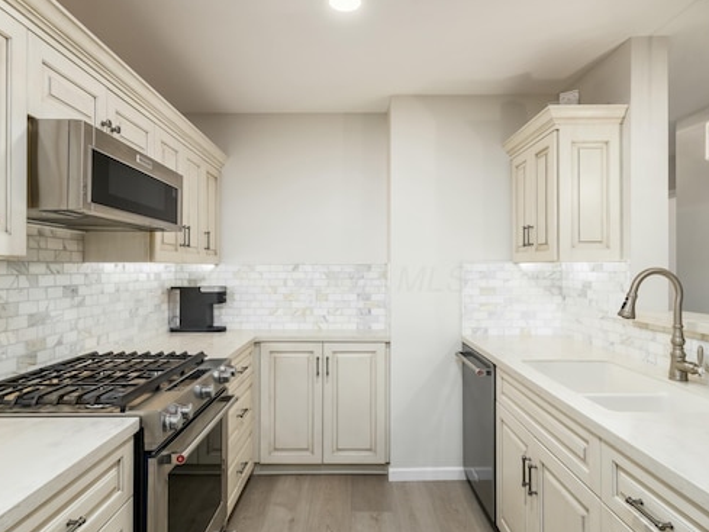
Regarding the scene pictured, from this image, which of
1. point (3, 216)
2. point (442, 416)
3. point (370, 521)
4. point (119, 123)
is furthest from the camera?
point (442, 416)

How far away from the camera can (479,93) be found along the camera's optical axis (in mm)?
3083

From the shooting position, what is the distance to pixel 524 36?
2.33 meters

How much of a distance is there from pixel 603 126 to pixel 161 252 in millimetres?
2465

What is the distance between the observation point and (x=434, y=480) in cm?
302

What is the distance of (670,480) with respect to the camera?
97cm

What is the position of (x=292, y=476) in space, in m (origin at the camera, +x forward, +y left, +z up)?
(3.10, 0.43, -1.46)

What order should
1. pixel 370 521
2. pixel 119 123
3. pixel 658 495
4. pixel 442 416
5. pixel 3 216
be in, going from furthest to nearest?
pixel 442 416, pixel 370 521, pixel 119 123, pixel 3 216, pixel 658 495

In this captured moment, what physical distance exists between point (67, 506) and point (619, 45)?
10.0ft

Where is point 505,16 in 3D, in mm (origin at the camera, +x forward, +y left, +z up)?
(2137, -717, 1180)

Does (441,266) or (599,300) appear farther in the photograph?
(441,266)

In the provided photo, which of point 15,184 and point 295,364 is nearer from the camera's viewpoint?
point 15,184

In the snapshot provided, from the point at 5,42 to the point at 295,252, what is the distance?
2264 mm

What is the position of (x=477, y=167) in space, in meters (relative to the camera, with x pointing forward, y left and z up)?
(3.12, -0.86, 0.68)

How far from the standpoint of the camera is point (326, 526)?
2480mm

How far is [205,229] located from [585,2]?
2.54 m

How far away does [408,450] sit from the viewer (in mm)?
3062

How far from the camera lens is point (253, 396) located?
305 cm

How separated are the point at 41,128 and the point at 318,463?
8.27 ft

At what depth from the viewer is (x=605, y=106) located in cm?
234

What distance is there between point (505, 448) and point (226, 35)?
8.26ft

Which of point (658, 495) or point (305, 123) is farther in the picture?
point (305, 123)

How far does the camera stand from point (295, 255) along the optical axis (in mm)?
3512
